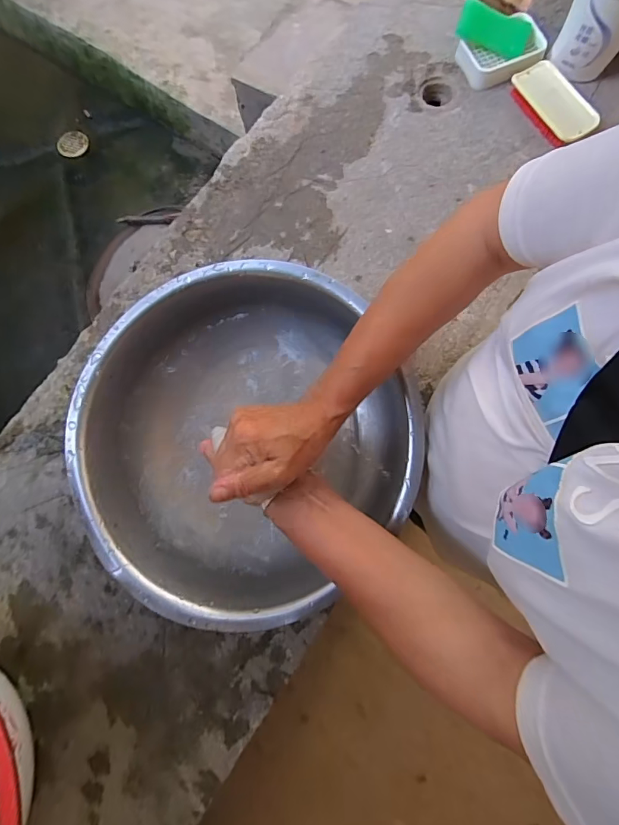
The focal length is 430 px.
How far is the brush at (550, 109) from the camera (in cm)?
63.1
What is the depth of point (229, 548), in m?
0.423
